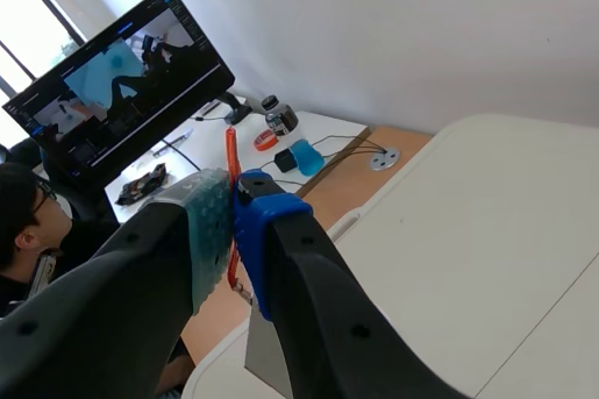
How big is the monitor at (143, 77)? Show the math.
Physical span ≈ 61.4 cm
Edges: (46, 151), (203, 32)
Span in the image = √((203 - 46)² + (151 - 32)²) = 197 px
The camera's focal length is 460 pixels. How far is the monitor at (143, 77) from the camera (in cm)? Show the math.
Distance from the camera = focal length · physical span / span in the image = 460 · 61.4 / 197 = 143.4 cm
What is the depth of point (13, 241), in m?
0.958
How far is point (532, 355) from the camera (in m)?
0.363
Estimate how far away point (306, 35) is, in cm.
117.0
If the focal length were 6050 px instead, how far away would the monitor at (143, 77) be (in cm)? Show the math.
Distance from the camera = focal length · physical span / span in the image = 6050 · 61.4 / 197 = 1885.6 cm
